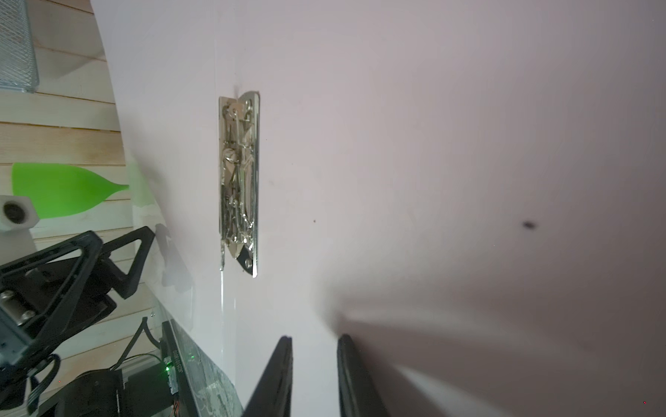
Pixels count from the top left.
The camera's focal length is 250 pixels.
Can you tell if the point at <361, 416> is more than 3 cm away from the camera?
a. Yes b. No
a. Yes
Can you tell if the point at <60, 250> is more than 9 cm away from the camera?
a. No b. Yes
b. Yes
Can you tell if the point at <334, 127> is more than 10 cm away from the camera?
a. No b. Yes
a. No
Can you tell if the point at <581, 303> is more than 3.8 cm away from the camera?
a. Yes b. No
a. Yes
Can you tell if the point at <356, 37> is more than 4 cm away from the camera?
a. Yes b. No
a. Yes
